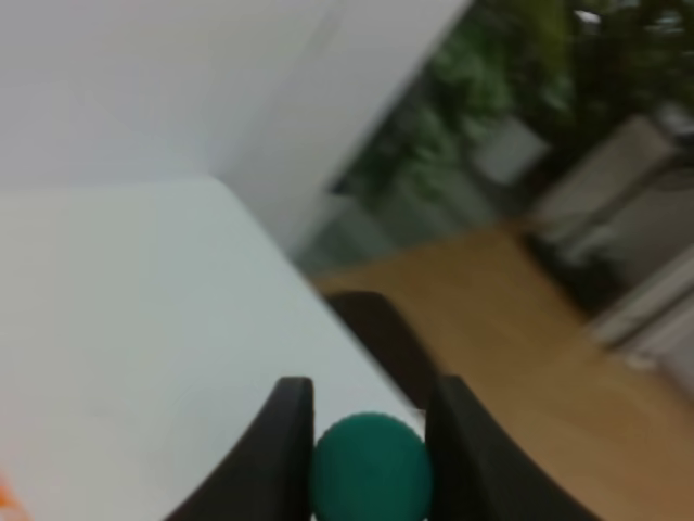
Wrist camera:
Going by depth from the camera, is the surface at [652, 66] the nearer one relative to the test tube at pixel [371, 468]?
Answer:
no
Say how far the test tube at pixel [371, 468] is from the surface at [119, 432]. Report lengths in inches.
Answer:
15.0 in
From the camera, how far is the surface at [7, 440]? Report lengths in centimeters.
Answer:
39.1 cm
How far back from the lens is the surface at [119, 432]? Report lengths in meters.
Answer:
0.442 m
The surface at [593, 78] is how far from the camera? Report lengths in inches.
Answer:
126.1 in
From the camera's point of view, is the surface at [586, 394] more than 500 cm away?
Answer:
no
